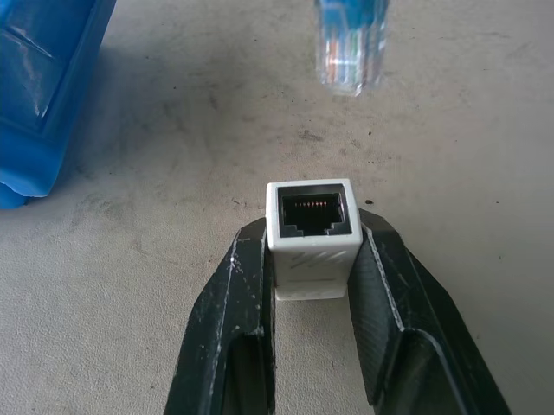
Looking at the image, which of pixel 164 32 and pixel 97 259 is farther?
pixel 164 32

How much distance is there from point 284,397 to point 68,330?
0.06 metres

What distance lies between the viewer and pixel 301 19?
16.9cm

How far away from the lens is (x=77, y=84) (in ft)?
0.37

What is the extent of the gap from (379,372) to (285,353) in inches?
0.92

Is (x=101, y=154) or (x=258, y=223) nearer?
(x=258, y=223)

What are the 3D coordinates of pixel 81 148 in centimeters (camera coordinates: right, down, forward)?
(-7.5, -2.3, 13.0)

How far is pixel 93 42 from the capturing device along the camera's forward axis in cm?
12.4

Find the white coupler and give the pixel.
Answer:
[312, 235]

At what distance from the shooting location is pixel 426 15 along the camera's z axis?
0.17 m

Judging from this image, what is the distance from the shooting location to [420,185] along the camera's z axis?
11.7 centimetres

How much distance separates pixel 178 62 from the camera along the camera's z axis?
15.5cm

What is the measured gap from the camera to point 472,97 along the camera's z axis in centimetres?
13.7

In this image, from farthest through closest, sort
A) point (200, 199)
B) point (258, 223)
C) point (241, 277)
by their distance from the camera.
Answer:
point (200, 199), point (258, 223), point (241, 277)

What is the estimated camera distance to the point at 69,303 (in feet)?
0.32

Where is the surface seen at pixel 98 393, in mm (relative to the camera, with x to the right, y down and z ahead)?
(-46, 47, 86)

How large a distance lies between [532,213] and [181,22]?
6.80 inches

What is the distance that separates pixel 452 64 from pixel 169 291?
0.15 m
